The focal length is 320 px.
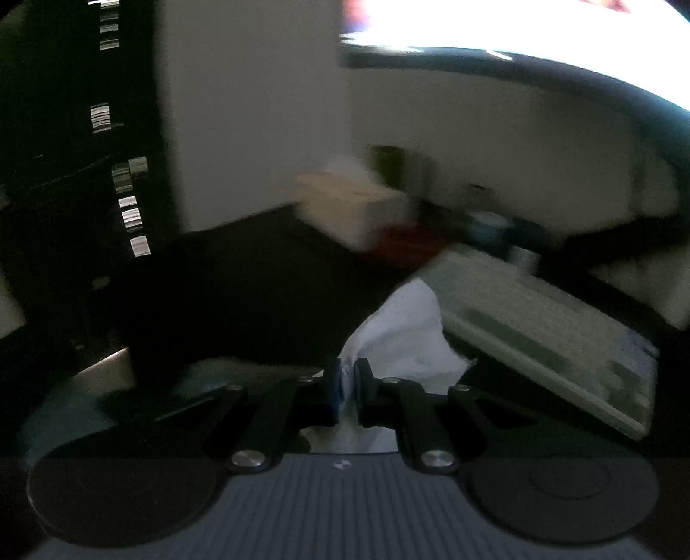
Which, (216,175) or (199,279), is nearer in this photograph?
(199,279)

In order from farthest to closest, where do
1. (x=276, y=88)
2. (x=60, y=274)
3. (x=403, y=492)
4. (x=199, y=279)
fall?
(x=60, y=274), (x=276, y=88), (x=199, y=279), (x=403, y=492)

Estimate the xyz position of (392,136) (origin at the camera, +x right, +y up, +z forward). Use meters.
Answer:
(0.112, 0.315, 0.629)

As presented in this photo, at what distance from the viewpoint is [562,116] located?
35.6 centimetres

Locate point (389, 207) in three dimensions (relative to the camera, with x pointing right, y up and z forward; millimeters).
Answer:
(67, 105, 423)

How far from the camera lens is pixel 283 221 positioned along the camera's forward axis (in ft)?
1.693

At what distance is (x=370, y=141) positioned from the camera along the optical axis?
0.675m

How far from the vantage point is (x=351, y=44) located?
0.301 metres

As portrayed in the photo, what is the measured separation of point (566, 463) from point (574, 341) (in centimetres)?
28.4

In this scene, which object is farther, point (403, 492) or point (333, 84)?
point (333, 84)

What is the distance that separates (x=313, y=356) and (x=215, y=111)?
962 mm

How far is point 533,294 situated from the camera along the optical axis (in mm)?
312

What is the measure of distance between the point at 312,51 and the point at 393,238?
557 millimetres

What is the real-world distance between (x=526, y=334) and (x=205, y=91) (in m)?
1.099

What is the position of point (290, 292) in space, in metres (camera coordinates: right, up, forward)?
(-0.055, -0.007, 0.364)

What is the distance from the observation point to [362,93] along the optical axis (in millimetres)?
634

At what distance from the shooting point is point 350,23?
28.4cm

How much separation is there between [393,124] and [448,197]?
19.4 centimetres

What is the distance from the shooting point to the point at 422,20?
230 mm

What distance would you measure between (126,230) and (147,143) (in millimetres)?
328

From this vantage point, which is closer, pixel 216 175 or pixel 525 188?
pixel 525 188

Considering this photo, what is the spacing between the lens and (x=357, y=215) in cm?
40.8

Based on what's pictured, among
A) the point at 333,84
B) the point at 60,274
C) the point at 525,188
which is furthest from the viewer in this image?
the point at 60,274
